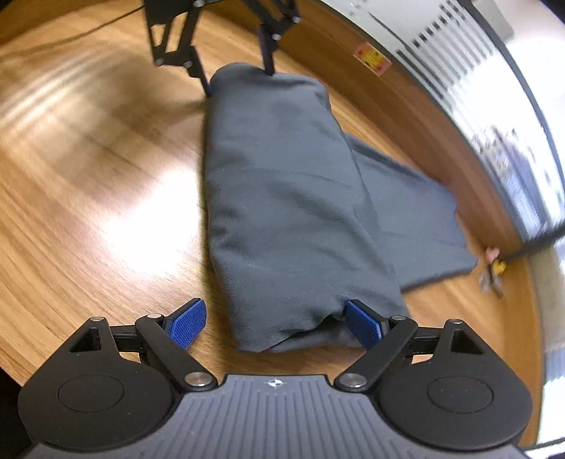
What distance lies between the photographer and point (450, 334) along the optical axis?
69 millimetres

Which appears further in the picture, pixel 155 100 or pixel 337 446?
pixel 155 100

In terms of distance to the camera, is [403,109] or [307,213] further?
[403,109]

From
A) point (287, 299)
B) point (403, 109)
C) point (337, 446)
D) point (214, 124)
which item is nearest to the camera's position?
point (337, 446)

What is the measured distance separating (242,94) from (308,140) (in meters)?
0.076

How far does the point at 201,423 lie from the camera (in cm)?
4.2

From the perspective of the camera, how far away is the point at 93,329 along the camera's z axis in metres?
0.074

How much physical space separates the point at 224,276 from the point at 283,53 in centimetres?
41.5

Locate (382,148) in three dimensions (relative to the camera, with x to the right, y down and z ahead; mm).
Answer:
(187, -151, 377)

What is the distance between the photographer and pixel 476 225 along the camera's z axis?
1.651 feet

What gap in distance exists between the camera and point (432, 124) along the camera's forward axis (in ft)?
1.243

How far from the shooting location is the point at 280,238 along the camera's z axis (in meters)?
0.157

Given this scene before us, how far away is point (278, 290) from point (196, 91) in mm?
228

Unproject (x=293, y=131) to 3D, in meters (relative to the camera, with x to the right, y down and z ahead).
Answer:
(0.021, -0.088, 0.197)

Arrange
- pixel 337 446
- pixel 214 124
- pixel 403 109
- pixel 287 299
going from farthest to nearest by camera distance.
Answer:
pixel 403 109 > pixel 214 124 > pixel 287 299 > pixel 337 446

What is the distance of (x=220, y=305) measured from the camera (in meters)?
0.169

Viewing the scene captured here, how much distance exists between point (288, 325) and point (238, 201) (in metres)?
0.083

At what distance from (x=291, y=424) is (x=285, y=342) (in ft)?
0.279

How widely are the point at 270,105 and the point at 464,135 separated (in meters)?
0.419

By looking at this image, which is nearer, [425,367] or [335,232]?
[425,367]

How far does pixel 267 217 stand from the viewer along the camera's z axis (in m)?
0.161

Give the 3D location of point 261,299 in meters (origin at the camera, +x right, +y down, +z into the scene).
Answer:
(-0.004, 0.029, 0.123)

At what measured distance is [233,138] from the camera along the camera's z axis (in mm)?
186
